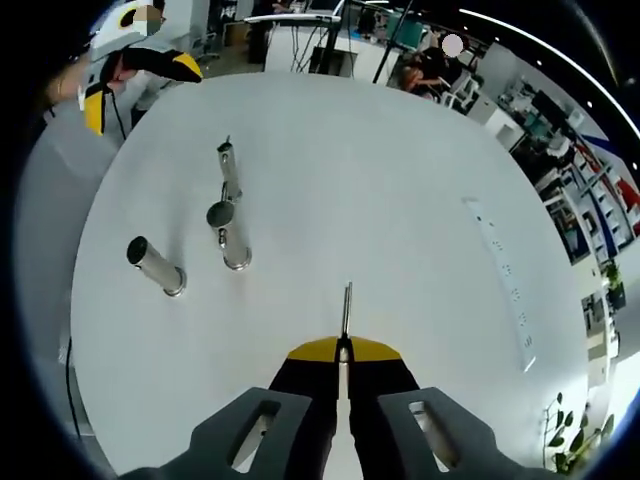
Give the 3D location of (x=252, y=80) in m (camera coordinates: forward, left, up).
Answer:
(0.346, 0.181, 0.368)

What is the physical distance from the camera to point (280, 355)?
0.467ft

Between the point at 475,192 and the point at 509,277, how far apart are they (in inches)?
6.49

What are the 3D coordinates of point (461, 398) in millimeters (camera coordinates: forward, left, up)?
(147, -135, -163)

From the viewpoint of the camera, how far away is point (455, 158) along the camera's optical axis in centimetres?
35.8

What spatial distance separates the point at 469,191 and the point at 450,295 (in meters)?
0.217

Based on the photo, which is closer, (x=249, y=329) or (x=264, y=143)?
(x=249, y=329)

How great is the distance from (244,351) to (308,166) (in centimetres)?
20.6

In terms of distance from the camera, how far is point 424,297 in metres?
0.194

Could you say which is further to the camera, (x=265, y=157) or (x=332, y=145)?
(x=332, y=145)

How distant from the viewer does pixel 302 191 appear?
0.219m

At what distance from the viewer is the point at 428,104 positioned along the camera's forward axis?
0.508 metres

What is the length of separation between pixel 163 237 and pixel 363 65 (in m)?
2.109

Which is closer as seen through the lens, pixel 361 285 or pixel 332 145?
pixel 361 285

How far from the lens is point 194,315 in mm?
138

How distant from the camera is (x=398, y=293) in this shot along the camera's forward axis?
0.623 ft

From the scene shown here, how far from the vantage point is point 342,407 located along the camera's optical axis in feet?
0.432
